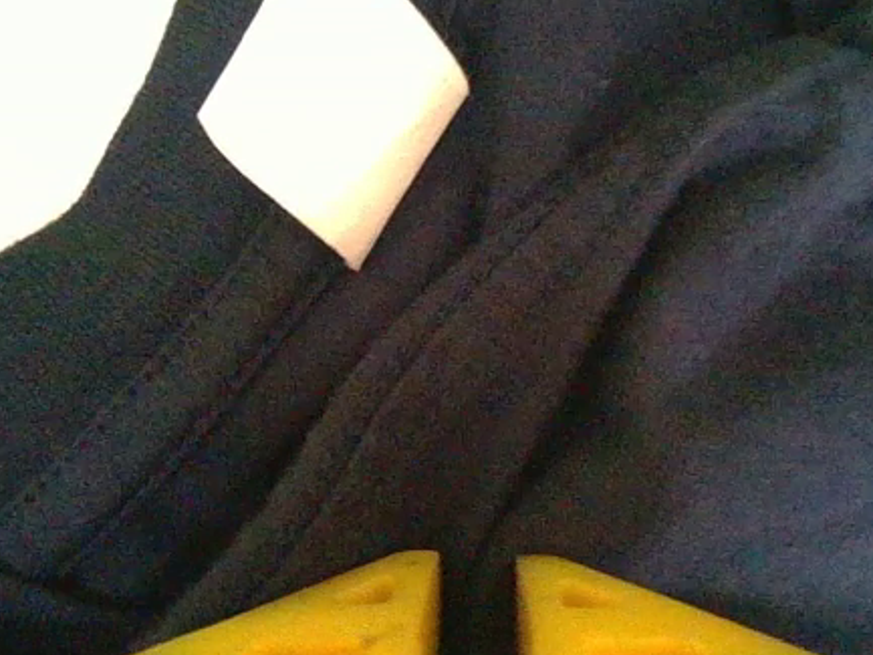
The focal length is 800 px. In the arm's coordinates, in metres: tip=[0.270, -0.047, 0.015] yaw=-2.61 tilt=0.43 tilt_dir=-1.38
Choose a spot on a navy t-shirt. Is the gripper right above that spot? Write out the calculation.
Navy t-shirt: at (793, 319)
Where the gripper would land: (475, 593)
Error right in the picture ≈ 0.040 m
Error up in the picture ≈ 0.032 m
Picture right, in the arm's axes = (cos(yaw), sin(yaw)) = (cos(-2.61), sin(-2.61)) = (-0.862, -0.507)
Picture up, in the arm's axes = (-sin(yaw), cos(yaw)) = (0.507, -0.862)
Move = error right × picture right + error up × picture up = 0.040 × (-0.862, -0.507) + 0.032 × (0.507, -0.862) = (-0.018, -0.048) m
Target = tip + move = (0.270, -0.047) + (-0.018, -0.048) = (0.252, -0.095) m
Distance to move = √((-0.018)² + (-0.048)²) = 0.051 m
Lined up (within 0.02 m)? 0.051 ≥ 0.02, so no
